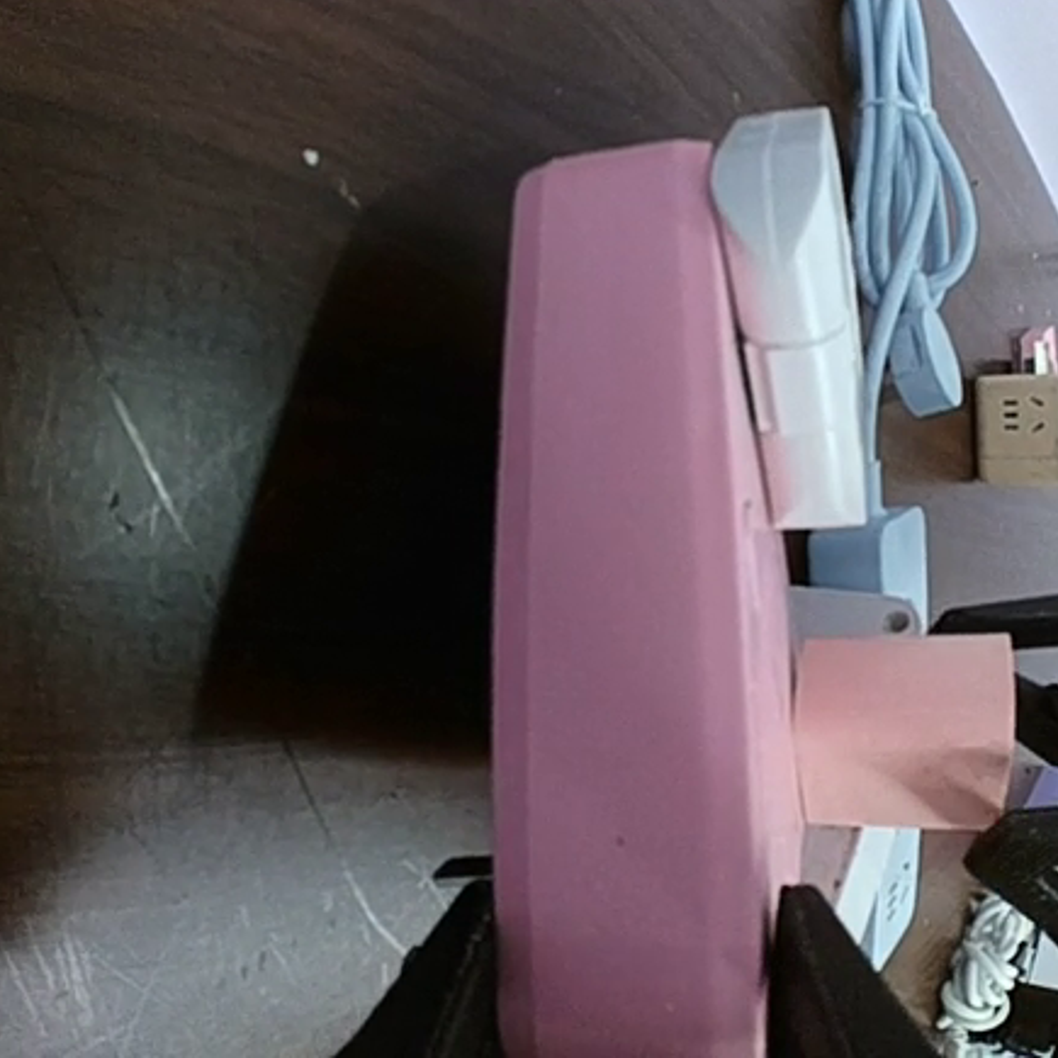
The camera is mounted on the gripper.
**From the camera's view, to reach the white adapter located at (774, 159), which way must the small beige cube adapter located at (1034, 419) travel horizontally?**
left

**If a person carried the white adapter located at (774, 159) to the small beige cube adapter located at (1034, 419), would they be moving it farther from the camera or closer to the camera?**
farther

